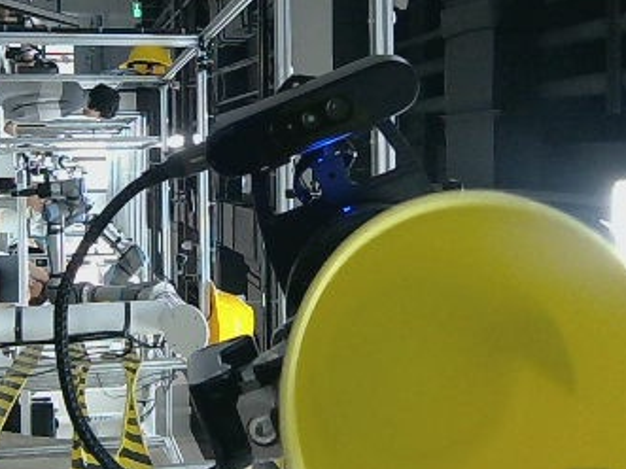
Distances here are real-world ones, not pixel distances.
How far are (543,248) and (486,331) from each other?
0.087 feet

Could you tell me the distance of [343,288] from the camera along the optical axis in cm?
23.3

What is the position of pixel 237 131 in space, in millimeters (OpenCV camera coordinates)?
(-30, -41, 349)

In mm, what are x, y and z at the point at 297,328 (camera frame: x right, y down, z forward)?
(-4, 22, 213)

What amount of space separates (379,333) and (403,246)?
24 mm

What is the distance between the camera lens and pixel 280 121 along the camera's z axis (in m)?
0.342

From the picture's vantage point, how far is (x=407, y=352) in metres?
0.239

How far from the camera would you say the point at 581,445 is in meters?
0.225

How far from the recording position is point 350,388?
0.227 meters

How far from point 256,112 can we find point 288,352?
0.553 feet

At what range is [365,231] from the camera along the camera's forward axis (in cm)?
23.7

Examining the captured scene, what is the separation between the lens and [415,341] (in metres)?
0.240

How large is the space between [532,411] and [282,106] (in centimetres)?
15.9

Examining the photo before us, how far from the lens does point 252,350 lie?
0.289 m

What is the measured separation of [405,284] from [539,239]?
0.037 m

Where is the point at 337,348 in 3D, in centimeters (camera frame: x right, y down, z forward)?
(0.6, 2.9, 22.8)

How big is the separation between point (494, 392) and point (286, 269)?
0.400 ft

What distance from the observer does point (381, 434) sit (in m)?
0.227
